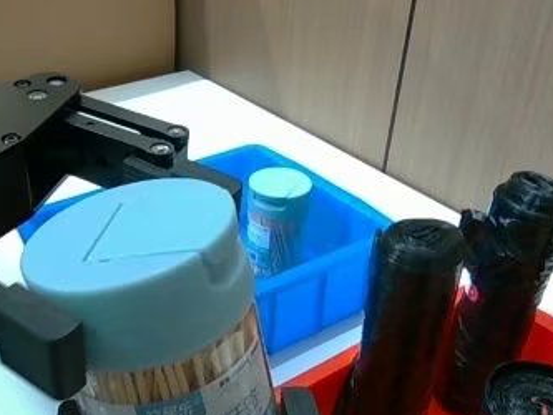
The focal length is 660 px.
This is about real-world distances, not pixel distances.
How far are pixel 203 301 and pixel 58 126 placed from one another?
0.284ft

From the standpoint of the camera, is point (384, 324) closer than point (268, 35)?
Yes

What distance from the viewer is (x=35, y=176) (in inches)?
6.91

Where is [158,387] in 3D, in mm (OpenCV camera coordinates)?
(-23, 35, 123)

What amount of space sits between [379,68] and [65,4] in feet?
1.314

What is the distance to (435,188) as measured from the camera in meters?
0.679

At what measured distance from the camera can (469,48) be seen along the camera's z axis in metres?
0.607

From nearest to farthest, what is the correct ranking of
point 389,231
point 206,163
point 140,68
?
point 389,231
point 206,163
point 140,68

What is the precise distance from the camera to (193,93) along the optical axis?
880 mm

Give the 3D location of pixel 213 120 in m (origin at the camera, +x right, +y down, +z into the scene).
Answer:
(-0.079, -0.108, 0.811)

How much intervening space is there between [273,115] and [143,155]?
2.189 ft

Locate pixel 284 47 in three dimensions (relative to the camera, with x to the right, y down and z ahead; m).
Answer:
(0.008, -0.189, 0.784)

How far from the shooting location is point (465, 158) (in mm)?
643

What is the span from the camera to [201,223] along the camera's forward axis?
12.8cm

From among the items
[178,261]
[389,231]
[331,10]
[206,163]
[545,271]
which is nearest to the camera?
[178,261]

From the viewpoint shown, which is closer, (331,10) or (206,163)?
(206,163)

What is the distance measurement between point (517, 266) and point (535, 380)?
0.140 m

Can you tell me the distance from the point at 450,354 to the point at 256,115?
0.475 metres

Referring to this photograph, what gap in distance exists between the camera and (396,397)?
0.344 metres

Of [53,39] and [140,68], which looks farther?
[140,68]

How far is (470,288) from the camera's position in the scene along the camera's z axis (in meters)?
0.404

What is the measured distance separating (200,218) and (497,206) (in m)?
0.286

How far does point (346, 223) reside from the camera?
1.737 feet
